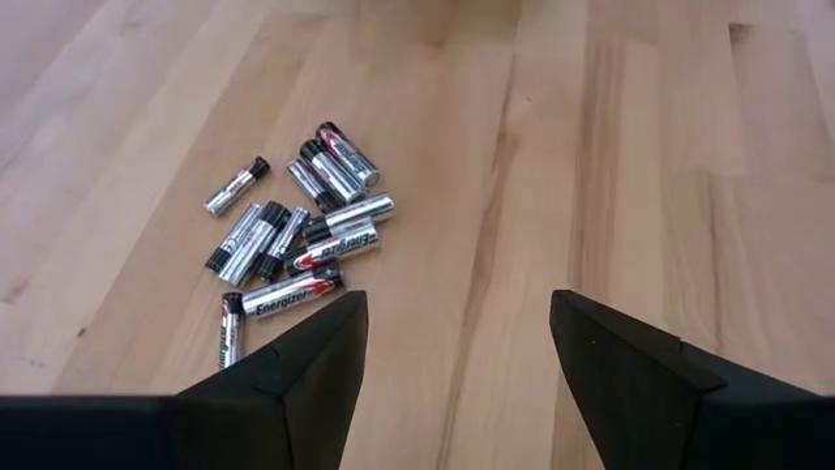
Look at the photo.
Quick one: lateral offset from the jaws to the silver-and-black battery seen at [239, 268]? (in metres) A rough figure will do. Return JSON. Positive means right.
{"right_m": -0.10}
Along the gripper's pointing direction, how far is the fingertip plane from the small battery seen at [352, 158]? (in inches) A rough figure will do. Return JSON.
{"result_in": 6}
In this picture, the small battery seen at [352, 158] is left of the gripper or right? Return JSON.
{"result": "left"}
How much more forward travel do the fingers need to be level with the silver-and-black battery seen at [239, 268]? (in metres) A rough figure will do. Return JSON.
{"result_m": 0.10}
